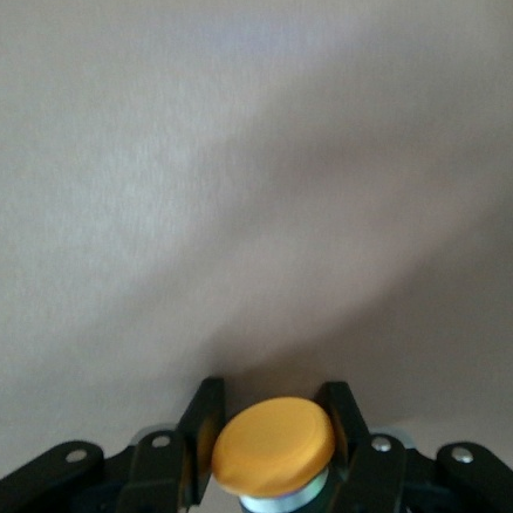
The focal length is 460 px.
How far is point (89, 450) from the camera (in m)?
0.111
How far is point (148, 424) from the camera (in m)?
0.160
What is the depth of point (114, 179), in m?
0.144
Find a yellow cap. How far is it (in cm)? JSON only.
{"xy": [276, 445], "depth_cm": 12.2}
